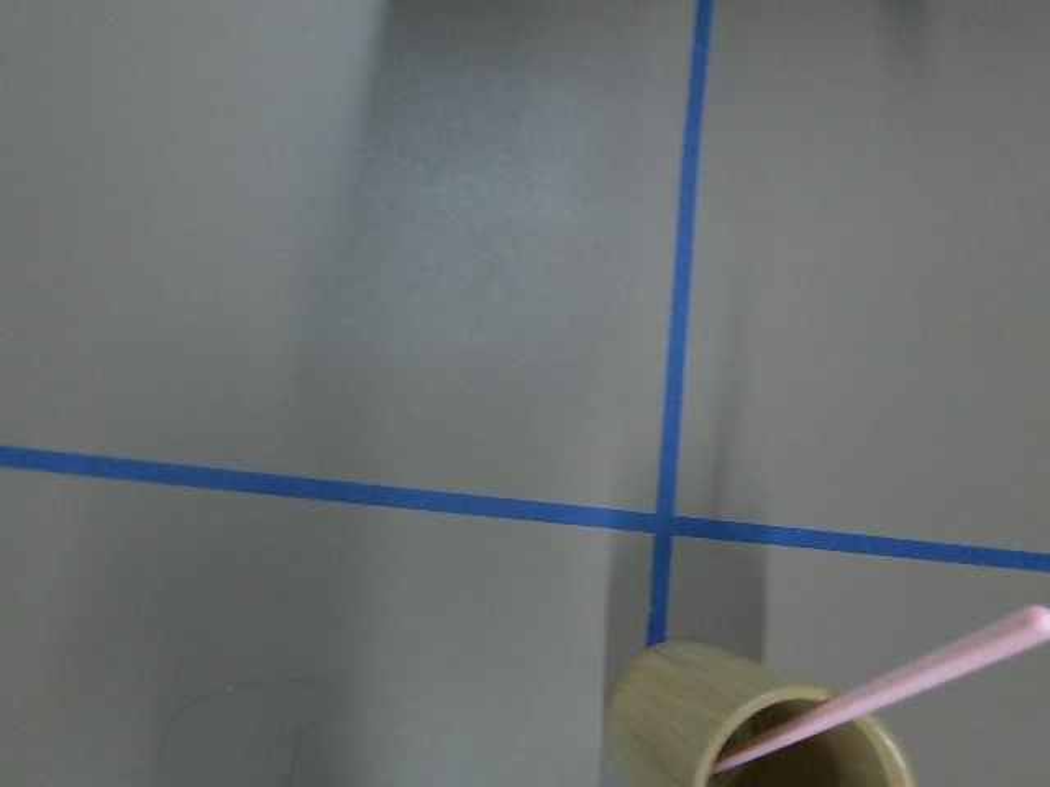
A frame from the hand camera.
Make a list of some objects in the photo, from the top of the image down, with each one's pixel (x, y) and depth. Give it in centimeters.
- pink stick: [1026, 628]; 19.8 cm
- beige cup: [676, 707]; 29.2 cm

